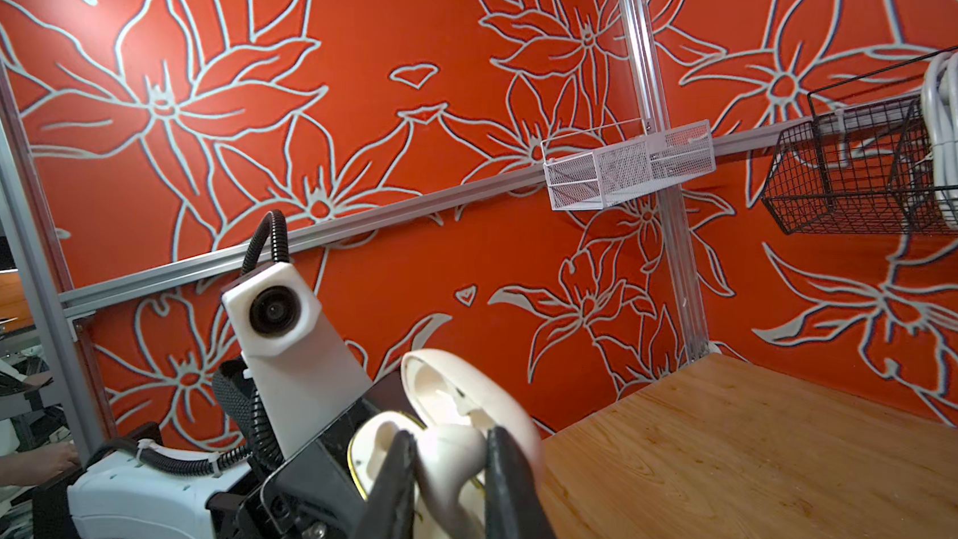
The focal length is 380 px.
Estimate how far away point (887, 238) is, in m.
0.529
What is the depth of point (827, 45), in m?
0.534
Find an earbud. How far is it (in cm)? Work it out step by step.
Position in the image: (450, 445)
Endpoints: (451, 424), (451, 538)
Apparent size = 538 - 424 = 114 px
Actual size ~ 2.3 cm
Distance = focal length * actual size / apparent size = 380 * 2.3 / 114 = 7.7 cm
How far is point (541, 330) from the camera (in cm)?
73.7
